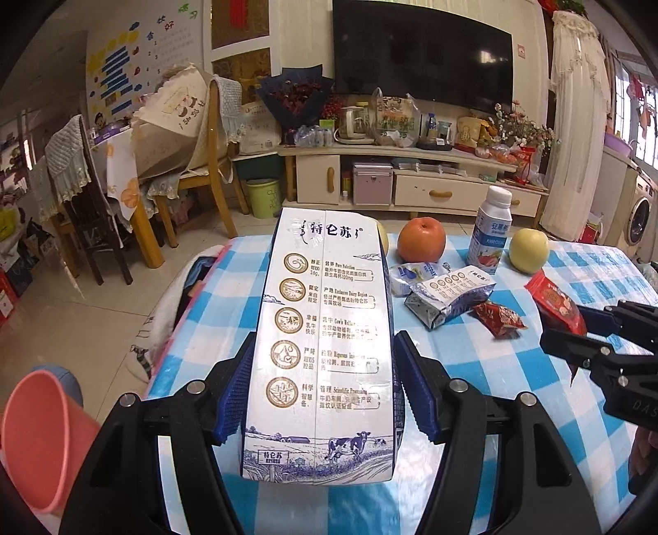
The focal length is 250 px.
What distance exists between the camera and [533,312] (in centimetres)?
28.1

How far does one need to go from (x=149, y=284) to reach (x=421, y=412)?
4.630 feet

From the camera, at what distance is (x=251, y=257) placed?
0.411 meters

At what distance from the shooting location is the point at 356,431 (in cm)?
7.6

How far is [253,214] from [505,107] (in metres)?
1.915

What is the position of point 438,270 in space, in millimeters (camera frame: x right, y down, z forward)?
(150, -3, 332)

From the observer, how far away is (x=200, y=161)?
3.604ft

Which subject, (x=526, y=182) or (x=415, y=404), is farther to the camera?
(x=526, y=182)

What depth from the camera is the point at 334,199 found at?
4.640 ft

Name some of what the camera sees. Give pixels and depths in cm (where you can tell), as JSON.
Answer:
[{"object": "checked table", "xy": [473, 362], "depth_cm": 23.5}, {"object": "pink bin", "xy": [37, 436]}]

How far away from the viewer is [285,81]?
1.162 m

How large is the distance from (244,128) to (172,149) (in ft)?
1.501

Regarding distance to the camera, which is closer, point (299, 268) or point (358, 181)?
point (299, 268)

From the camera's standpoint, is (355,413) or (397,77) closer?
(355,413)

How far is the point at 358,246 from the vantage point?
0.127 meters

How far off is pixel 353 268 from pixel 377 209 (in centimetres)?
136.2

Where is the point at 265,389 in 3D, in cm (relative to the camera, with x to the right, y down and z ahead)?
(-2.3, 4.1, 7.9)

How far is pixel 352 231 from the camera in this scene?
13.2 cm
